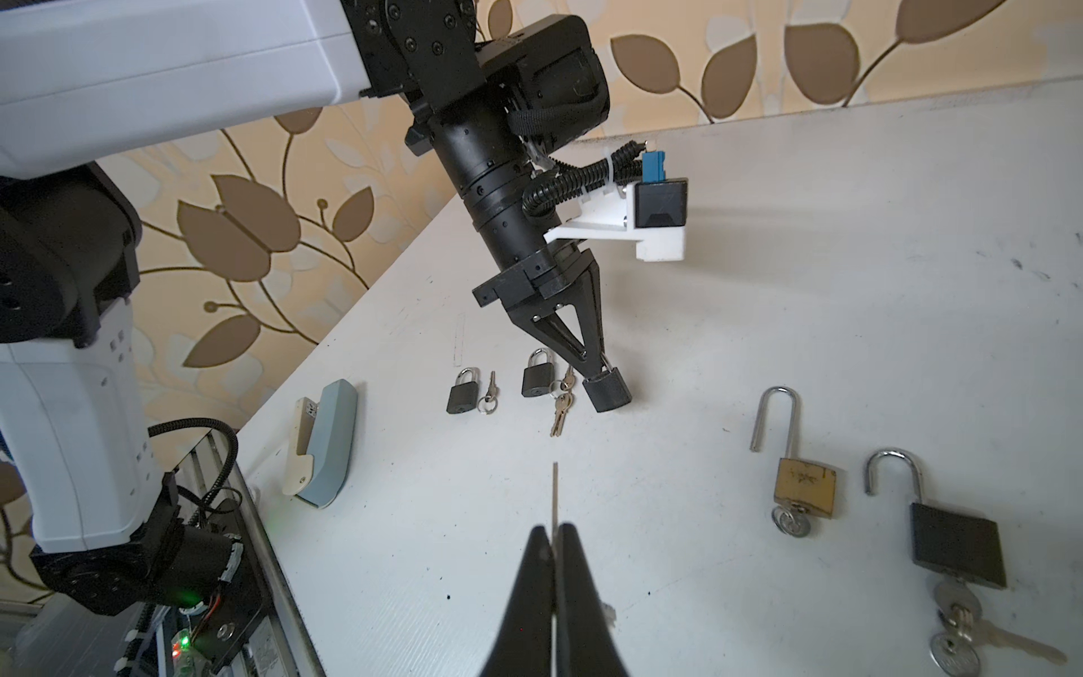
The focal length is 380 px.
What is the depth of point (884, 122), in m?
0.40
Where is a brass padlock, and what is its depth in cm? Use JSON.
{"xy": [802, 483], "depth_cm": 23.3}
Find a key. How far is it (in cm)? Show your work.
Pixel: (566, 398)
Edge pixels: (558, 435), (566, 392)
Size in pixels = √((566 - 558)² + (435 - 392)²) = 44 px
Real size ≈ 3.8 cm
Depth = focal length × real size / size in pixels = 380 × 3.8 / 44 = 32.8 cm
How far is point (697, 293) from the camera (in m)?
0.37
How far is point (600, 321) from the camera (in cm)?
28.6
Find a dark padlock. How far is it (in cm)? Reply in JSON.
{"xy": [464, 391], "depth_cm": 41.3}
